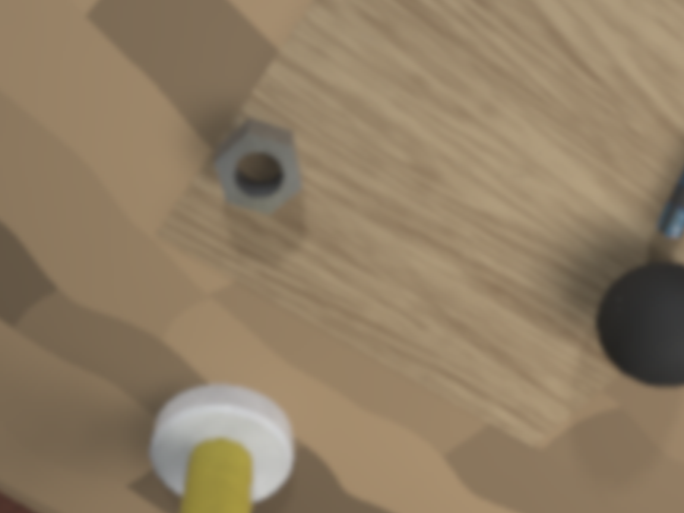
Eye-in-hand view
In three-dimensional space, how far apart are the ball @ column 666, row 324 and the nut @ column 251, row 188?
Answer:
about 21.5 cm
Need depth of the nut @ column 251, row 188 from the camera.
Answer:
about 39.5 cm
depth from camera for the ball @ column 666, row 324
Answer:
about 39.1 cm
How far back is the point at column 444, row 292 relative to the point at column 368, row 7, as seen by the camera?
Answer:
about 8.3 cm
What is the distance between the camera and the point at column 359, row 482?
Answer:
about 52.6 cm
